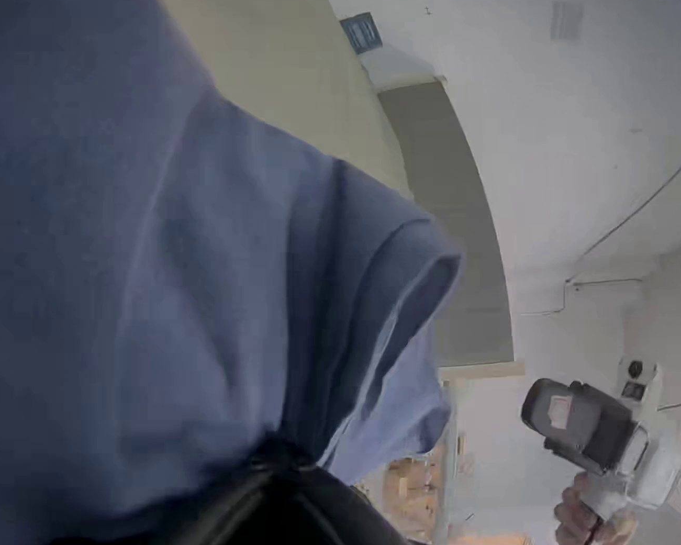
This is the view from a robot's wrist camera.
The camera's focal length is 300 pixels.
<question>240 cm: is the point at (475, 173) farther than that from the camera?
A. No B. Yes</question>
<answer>A</answer>
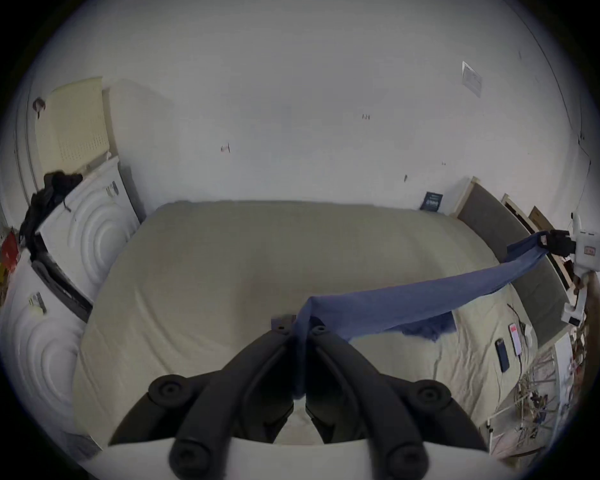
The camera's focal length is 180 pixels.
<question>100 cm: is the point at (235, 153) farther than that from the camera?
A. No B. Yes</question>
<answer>A</answer>
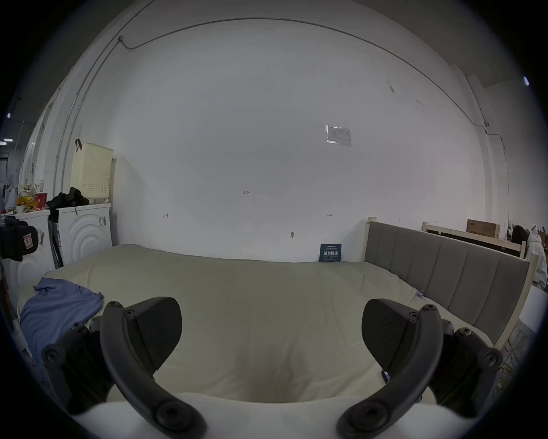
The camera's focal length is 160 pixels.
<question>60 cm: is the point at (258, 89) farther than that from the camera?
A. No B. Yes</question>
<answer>B</answer>
